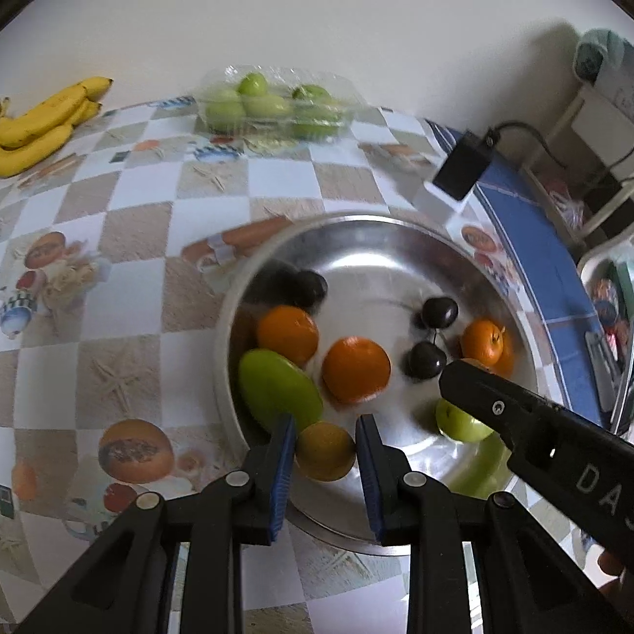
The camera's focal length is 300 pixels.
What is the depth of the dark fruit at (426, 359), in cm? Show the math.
Actual span ≈ 2.7 cm
Edges: (413, 377), (436, 346)
Span in pixels = √((436 − 413)² + (377 − 346)²) = 39 px
Distance from the camera = focal length × actual span / span in pixels = 300 × 2.7 / 39 = 20.8 cm
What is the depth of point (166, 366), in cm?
17.2
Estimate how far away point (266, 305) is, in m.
0.189
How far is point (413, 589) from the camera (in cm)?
4.7
